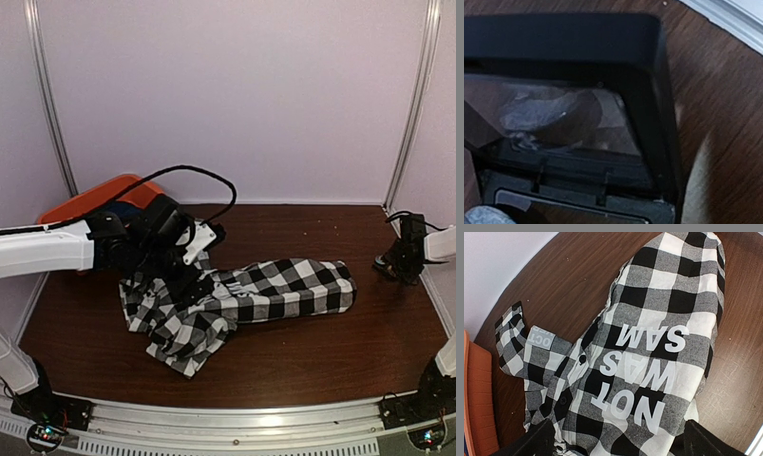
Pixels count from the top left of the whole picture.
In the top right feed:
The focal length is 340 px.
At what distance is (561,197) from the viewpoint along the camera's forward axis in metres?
0.108

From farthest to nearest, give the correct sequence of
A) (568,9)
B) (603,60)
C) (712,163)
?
(568,9), (712,163), (603,60)

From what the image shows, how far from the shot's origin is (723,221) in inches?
3.93

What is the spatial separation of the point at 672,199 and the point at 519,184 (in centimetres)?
5.2

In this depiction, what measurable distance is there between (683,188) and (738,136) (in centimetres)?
2.3

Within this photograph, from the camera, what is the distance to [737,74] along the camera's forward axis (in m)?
0.103

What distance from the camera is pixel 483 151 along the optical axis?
0.106m

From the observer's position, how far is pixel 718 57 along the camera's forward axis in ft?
0.346

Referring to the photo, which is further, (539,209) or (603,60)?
(539,209)

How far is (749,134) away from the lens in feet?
0.329

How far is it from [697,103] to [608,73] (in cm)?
6.5

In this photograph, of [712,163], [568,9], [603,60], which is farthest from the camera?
[568,9]

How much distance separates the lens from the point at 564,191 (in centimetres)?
10.7

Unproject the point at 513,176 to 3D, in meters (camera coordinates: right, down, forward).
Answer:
(-0.035, 0.022, 0.114)

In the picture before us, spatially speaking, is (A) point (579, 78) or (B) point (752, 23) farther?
(B) point (752, 23)

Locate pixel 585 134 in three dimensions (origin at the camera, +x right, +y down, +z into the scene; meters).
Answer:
(-0.006, 0.005, 0.070)

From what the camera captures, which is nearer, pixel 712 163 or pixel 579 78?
pixel 579 78

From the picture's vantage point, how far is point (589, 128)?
66mm

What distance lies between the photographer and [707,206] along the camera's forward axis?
4.02 inches

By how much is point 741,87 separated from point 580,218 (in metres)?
0.065

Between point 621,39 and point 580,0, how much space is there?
85 millimetres

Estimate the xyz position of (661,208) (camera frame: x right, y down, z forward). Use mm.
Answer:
(14, 28, 97)

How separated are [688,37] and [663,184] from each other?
0.161 feet
